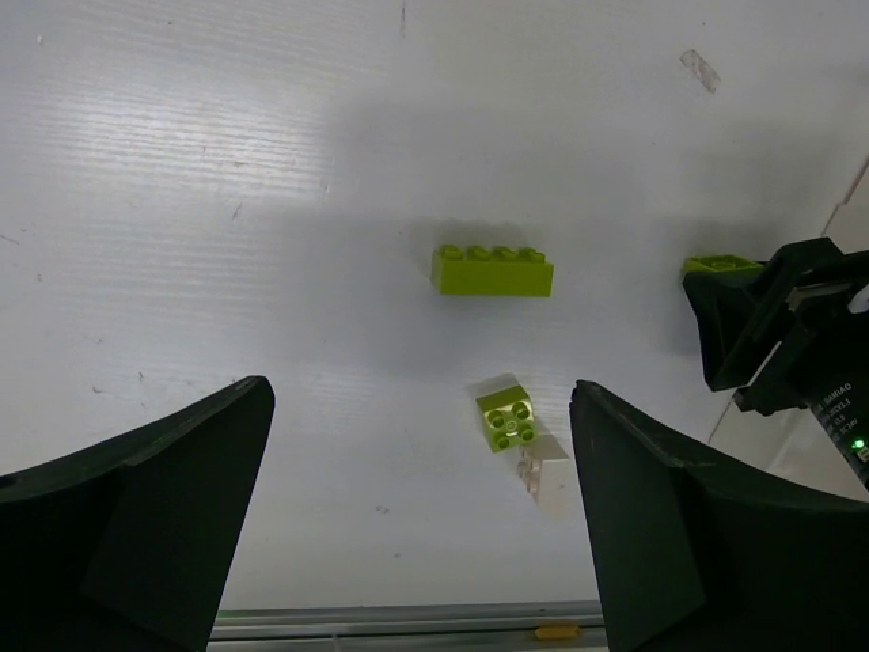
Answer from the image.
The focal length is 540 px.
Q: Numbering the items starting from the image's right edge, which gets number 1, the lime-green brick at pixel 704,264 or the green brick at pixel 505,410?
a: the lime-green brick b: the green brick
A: a
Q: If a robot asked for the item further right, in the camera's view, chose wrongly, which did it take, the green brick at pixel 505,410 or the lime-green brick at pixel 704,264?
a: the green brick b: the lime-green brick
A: a
